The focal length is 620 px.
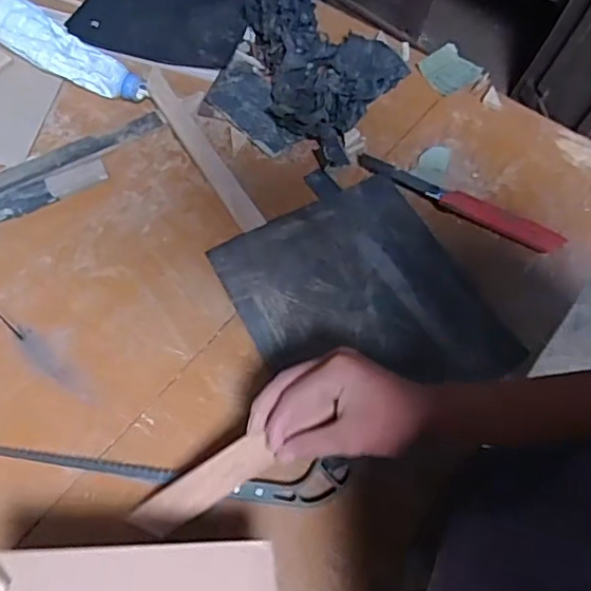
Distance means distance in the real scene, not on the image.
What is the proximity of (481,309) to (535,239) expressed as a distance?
0.115 m

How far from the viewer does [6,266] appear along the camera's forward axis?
607mm

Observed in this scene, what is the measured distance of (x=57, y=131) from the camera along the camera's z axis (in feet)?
2.270

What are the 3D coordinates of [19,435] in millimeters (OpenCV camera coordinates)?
(-255, 127, 549)

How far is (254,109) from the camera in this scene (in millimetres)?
735

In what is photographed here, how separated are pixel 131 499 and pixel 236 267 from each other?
244 millimetres

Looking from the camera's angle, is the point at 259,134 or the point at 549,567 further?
the point at 259,134

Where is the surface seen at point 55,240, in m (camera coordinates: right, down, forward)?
(-0.260, -0.061, 0.629)

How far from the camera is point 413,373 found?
2.037 feet

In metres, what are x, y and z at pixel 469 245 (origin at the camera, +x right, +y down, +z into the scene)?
(0.179, -0.058, 0.692)

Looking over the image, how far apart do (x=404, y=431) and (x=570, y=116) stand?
3.683 ft

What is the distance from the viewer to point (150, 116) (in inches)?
27.71

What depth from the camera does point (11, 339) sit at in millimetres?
584

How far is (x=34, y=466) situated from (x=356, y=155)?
47.7 centimetres

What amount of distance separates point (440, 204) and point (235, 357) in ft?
0.937

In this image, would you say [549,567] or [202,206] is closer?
[549,567]

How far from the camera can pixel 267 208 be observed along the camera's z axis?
2.217ft

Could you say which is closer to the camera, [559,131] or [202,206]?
[202,206]

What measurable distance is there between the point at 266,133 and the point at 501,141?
279 millimetres

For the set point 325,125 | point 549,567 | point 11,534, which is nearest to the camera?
point 549,567

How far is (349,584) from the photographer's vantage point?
0.545 meters

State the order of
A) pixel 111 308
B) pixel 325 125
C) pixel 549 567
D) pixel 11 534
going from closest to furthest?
pixel 549 567
pixel 11 534
pixel 111 308
pixel 325 125

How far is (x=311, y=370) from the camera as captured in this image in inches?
19.61
